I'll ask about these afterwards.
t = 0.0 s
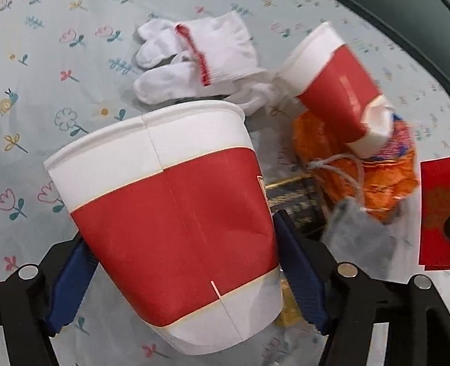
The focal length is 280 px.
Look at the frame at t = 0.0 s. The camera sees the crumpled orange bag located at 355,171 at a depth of 0.177 m.
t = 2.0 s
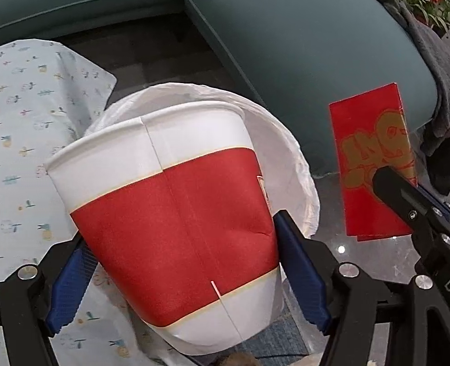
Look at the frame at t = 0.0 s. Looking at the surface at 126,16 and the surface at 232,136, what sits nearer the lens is the surface at 232,136.
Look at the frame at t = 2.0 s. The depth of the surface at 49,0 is 0.570 m.
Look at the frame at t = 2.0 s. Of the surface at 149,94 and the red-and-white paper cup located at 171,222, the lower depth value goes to the red-and-white paper cup located at 171,222.
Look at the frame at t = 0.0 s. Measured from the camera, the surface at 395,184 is 0.177 m away.
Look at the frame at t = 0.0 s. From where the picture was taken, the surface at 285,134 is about 0.211 m away.
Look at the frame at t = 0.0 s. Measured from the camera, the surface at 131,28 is 0.195 m away.
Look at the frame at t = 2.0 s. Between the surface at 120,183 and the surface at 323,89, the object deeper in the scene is the surface at 323,89.
